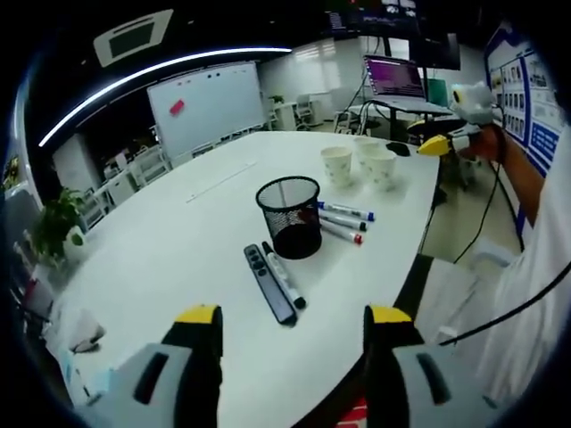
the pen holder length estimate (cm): 12.7
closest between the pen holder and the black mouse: pen holder
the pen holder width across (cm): 7.1
